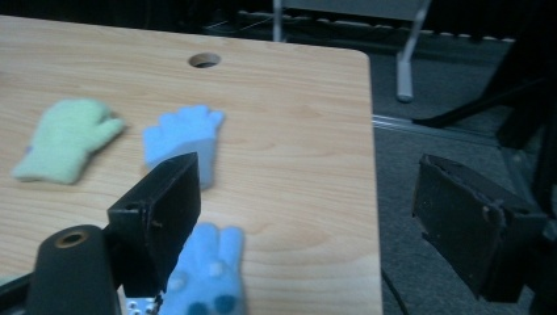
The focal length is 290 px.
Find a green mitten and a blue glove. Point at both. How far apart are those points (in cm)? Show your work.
Green mitten: pixel (78, 127), depth ~ 29.5 cm
Blue glove: pixel (184, 133), depth ~ 30.5 cm
Difference in the image plane ~ 10.8 cm
Depth difference = 30.5 - 29.5 = 1.0 cm
Distance = sqrt(difference in the image plane**2 + depth difference**2) = sqrt(10.8**2 + 1.0**2) = 10.8 cm
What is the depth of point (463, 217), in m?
0.071
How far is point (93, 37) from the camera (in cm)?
49.0
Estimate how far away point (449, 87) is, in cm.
148.5
